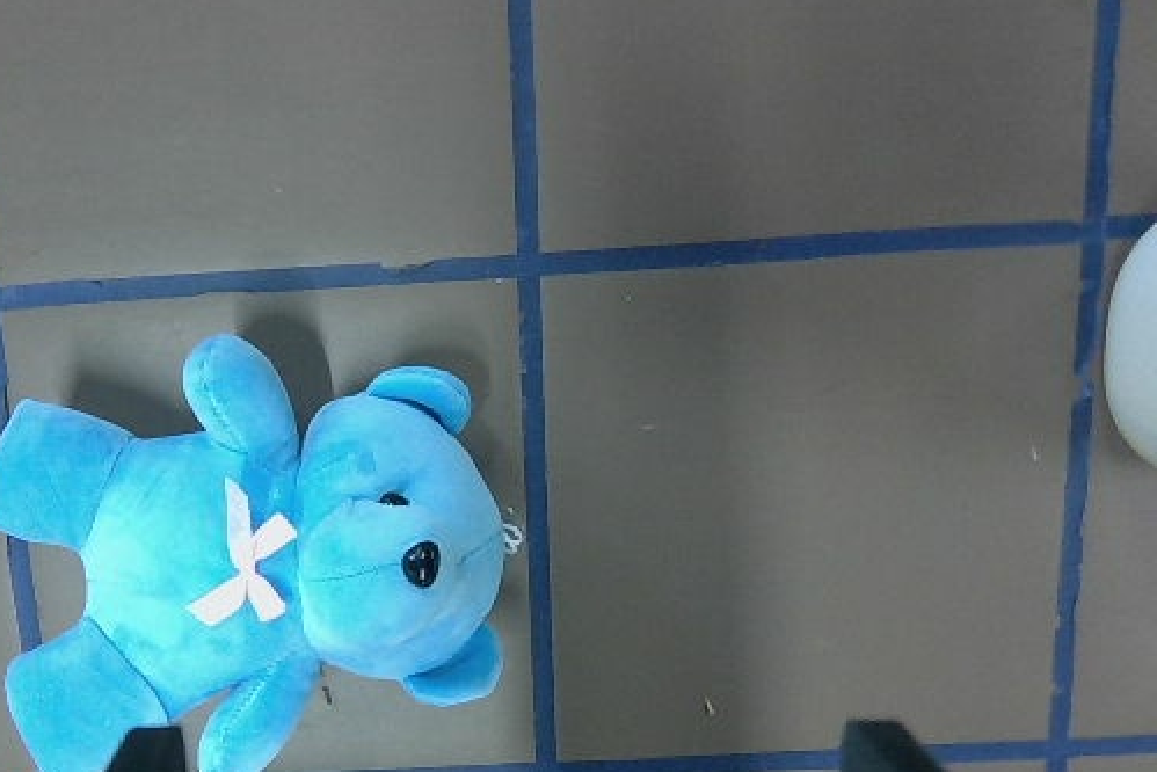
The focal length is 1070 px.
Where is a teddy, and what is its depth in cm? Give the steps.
Position in the image: (253, 559)
Endpoints: (188, 357), (288, 739)
Apparent size = √((288 - 188)² + (739 - 357)²) = 395 px
Physical size ≈ 15.9 cm
Depth = focal length × physical size / apparent size = 1070 × 15.9 / 395 = 43.1 cm
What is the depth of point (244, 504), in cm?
41.8
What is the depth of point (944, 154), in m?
0.449
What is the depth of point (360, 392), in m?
0.468
